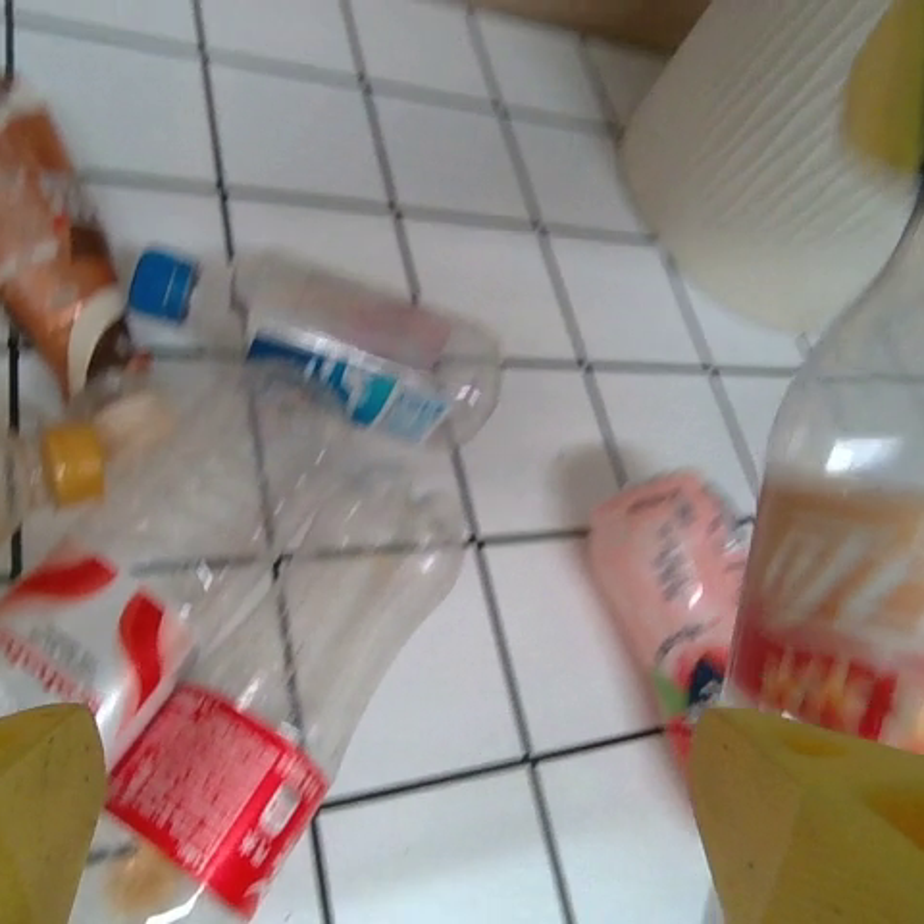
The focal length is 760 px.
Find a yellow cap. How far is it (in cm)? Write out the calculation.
Location: (70, 443)
Edges: (68, 424), (77, 500)
Apparent span = sqrt((77 - 68)**2 + (500 - 424)**2) = 77 px
Actual span ~ 2.7 cm
Depth = focal length * actual span / apparent span = 760 * 2.7 / 77 = 26.6 cm
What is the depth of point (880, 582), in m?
0.135
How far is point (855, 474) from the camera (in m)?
0.139
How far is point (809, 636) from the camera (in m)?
0.145
